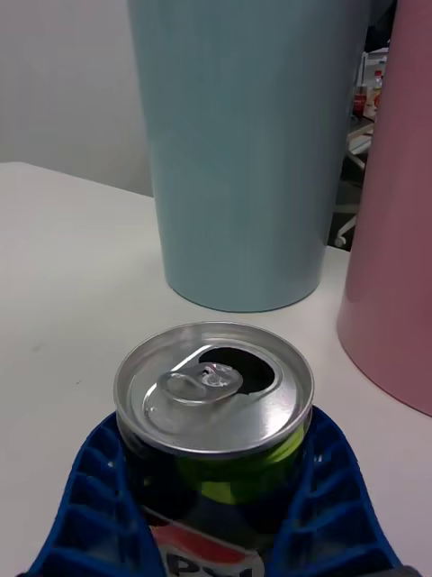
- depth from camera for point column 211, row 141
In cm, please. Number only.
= 21.1
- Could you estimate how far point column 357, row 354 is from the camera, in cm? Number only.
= 22.8
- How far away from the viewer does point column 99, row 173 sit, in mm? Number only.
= 1443
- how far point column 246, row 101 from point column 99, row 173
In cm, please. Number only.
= 138.9
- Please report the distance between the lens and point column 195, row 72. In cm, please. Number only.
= 19.2
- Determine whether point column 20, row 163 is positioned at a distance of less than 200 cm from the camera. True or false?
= True.
